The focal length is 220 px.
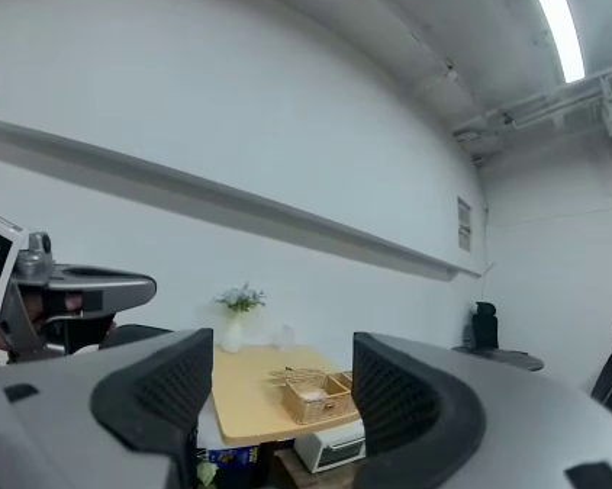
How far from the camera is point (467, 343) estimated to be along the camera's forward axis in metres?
2.319

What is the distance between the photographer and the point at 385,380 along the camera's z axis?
70 mm

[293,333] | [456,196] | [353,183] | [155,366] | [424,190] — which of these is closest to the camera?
[155,366]

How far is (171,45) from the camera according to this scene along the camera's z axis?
76.0cm

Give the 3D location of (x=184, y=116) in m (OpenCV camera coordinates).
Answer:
(-0.543, -0.580, 0.812)

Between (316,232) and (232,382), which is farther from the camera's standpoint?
(316,232)

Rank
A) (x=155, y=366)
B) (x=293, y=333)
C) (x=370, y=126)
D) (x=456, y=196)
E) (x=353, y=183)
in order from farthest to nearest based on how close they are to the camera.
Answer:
(x=456, y=196) → (x=370, y=126) → (x=353, y=183) → (x=293, y=333) → (x=155, y=366)

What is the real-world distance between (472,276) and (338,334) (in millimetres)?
2166

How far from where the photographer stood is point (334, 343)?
136.6 cm

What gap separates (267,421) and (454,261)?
216.6 cm

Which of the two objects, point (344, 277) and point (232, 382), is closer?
point (232, 382)

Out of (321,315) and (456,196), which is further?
(456,196)

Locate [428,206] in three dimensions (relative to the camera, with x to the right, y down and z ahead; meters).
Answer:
(1.062, -0.313, 1.770)

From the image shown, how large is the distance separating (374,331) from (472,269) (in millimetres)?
1598

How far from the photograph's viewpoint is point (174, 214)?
923mm

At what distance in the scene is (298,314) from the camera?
1238mm

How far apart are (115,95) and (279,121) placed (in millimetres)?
824

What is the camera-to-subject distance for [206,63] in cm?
86.1

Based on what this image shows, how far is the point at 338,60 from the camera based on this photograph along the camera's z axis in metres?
1.369

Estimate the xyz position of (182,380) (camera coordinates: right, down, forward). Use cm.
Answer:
(-4.3, 5.0, 6.5)

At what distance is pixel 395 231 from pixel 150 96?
1633 millimetres

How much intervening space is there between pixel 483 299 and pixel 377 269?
205.2 cm

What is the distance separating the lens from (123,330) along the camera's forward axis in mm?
733
